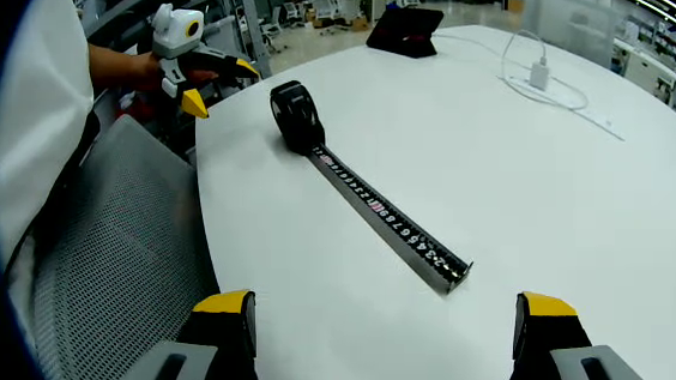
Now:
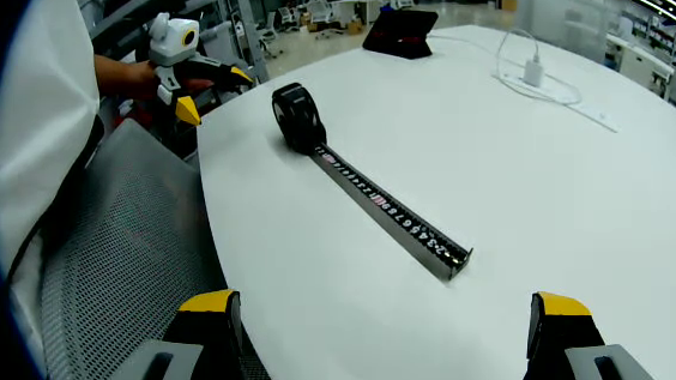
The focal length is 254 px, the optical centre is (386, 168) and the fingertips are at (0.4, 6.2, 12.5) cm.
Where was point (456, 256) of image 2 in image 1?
[455, 269]
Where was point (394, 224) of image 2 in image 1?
[392, 233]
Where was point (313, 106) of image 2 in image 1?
[312, 104]
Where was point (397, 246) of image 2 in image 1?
[394, 256]
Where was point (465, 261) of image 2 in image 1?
[464, 275]
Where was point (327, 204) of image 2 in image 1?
[324, 207]
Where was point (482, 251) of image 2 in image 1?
[482, 263]
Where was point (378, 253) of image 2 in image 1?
[374, 262]
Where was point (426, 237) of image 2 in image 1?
[424, 248]
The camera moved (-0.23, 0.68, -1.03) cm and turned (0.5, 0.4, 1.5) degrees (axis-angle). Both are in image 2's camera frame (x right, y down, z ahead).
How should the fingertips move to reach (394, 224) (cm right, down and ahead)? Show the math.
Match in image 1: (392, 233)
Lens distortion: too large to triangulate
Depth by eye ~ 22.1 cm
Right of the camera ~ 0.8 cm
Down from the camera ~ 5.0 cm
Offset = (right, down, depth) - fingertips = (0.8, 5.0, 22.1) - (0.4, 6.2, 12.5) = (0.4, -1.2, 9.6) cm
If I closed now, would that point be between the fingertips? no
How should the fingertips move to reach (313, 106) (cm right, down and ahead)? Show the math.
Match in image 1: (312, 104)
Lens distortion: small
Without the rotation = (312, 104) rotated by (-0.5, -0.4, -1.5) degrees = (309, 108)
Shift in x = 309 - 313 = -4 px, too small to triangulate
Depth by eye ~ 31.0 cm
Right of the camera ~ -9.4 cm
Down from the camera ~ -8.1 cm
Offset = (right, down, depth) - fingertips = (-9.4, -8.1, 31.0) - (0.4, 6.2, 12.5) = (-9.8, -14.3, 18.5) cm
If I closed now, would that point be between the fingertips? no
